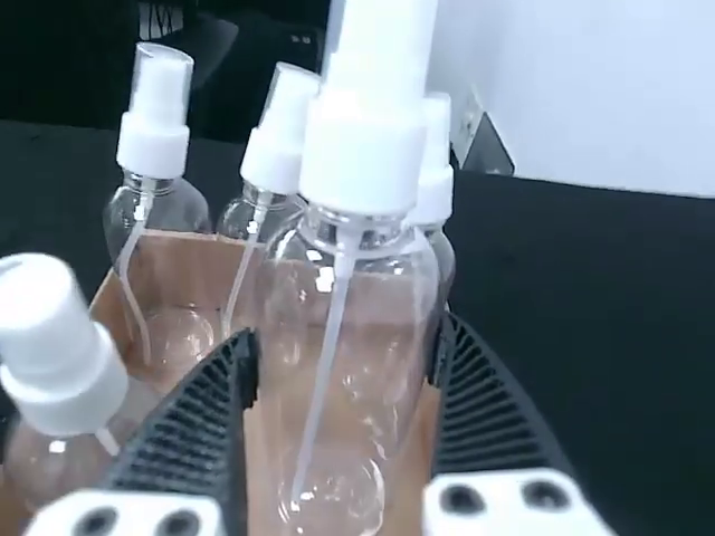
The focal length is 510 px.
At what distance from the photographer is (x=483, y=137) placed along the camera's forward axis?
1.228 metres

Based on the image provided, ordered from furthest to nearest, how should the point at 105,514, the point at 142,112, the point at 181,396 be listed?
the point at 142,112
the point at 181,396
the point at 105,514

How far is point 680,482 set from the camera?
0.836ft

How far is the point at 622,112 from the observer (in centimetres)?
77.1

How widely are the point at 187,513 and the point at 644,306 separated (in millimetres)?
358

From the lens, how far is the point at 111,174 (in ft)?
1.186

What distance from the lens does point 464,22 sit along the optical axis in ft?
4.575

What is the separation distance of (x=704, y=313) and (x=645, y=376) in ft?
0.303

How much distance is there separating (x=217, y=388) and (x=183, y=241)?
0.124m

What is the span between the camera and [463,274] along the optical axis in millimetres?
350

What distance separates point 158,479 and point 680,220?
47.6cm

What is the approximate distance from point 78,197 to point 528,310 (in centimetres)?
30.7

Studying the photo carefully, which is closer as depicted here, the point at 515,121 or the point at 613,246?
the point at 613,246

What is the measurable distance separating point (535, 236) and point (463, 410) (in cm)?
32.5

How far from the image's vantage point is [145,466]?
8.5cm

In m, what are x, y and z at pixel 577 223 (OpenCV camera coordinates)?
(0.183, -0.030, 0.413)

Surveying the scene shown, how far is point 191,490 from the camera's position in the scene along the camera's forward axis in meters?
0.081

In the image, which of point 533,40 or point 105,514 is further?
point 533,40

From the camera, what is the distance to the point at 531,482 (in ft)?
0.255

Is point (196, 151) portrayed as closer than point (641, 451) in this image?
No

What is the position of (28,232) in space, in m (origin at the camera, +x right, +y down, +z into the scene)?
(-0.196, -0.017, 0.310)

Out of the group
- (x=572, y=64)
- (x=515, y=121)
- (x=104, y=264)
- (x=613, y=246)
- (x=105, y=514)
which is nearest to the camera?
(x=105, y=514)

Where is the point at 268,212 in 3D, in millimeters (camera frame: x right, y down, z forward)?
(-32, -19, 196)
